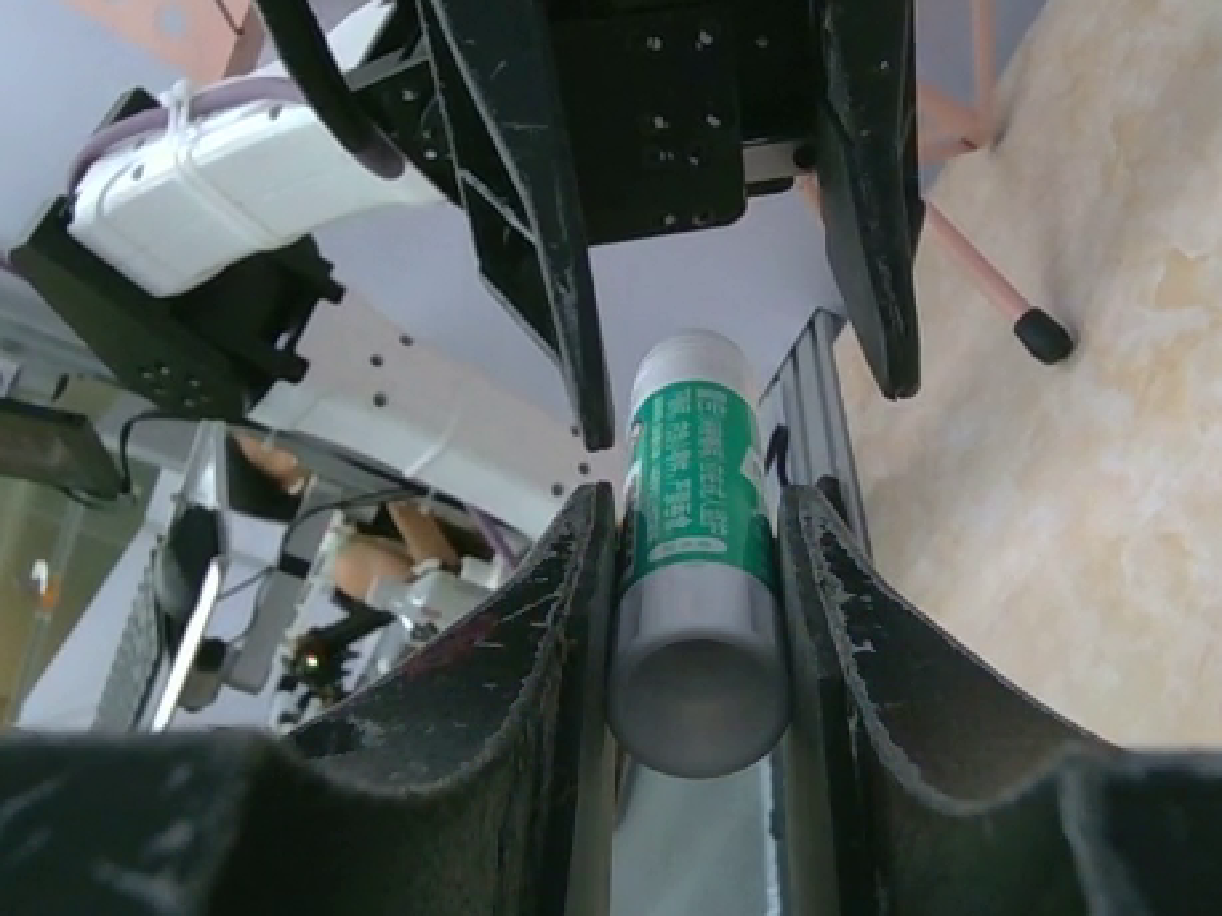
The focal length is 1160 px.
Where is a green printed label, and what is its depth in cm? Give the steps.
Position in the image: (696, 472)
Edges: (626, 484), (760, 484)
Span in the image = 760 - 626 = 134 px
Real span ≈ 1.7 cm
Depth = focal length × real span / span in the image = 1160 × 1.7 / 134 = 14.7 cm
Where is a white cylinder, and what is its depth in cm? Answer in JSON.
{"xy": [696, 387], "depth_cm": 16.7}
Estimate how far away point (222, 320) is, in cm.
50.5
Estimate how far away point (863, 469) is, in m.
0.736
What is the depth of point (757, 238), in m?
0.908
